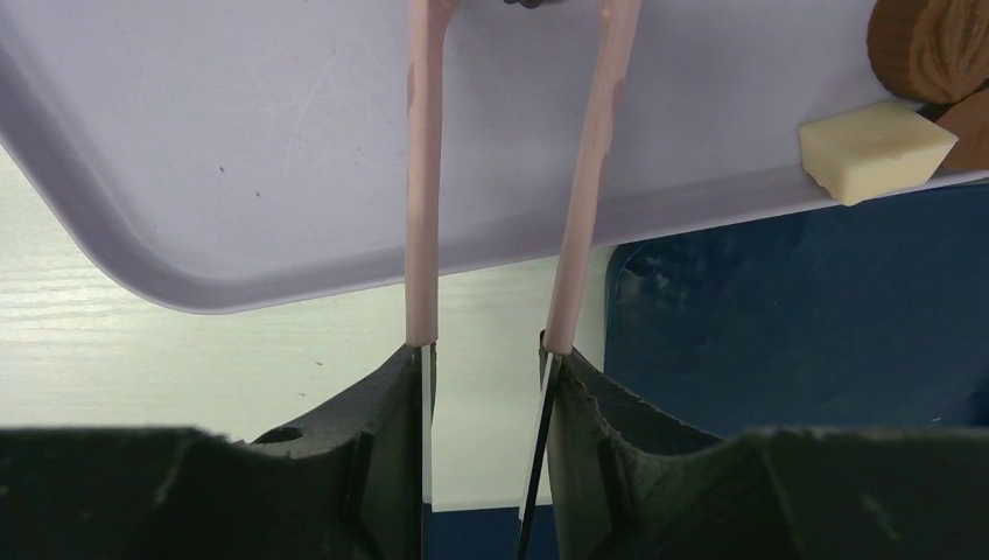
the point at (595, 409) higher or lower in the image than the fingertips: lower
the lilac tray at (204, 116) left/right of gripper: left
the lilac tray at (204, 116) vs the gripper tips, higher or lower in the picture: higher
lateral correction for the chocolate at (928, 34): right
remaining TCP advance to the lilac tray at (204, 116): 47 millimetres
